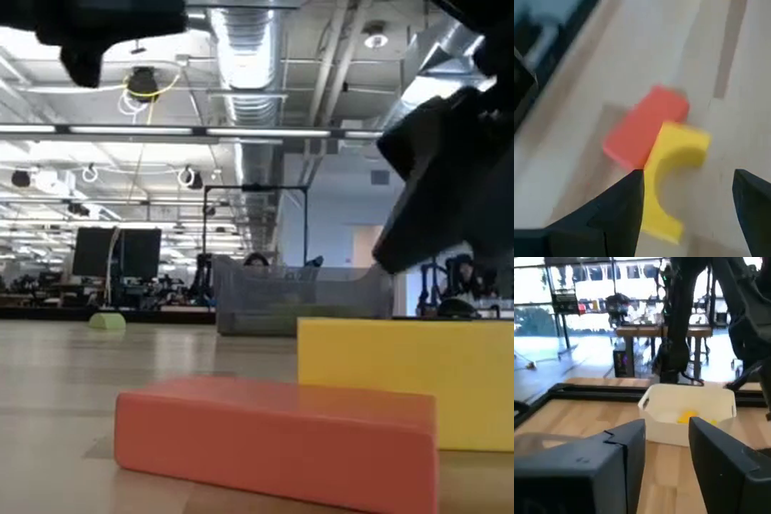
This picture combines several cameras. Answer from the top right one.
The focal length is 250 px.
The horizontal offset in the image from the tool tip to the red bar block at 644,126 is 0.025 metres left.
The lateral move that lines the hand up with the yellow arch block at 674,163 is 0.005 metres left.
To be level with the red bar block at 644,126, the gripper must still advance 0.058 metres.
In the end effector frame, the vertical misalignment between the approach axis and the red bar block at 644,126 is 0.006 metres up.
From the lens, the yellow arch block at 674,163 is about 0.156 metres away.
